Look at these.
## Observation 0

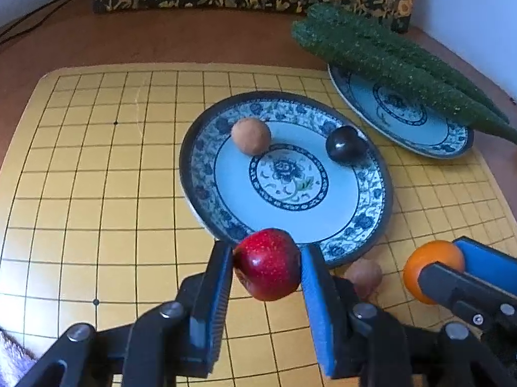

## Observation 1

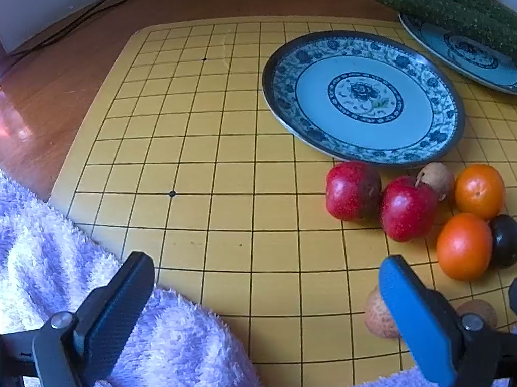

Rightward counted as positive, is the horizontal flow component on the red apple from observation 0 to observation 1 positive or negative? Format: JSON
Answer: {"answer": "positive"}
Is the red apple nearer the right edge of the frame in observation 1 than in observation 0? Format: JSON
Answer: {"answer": "yes"}
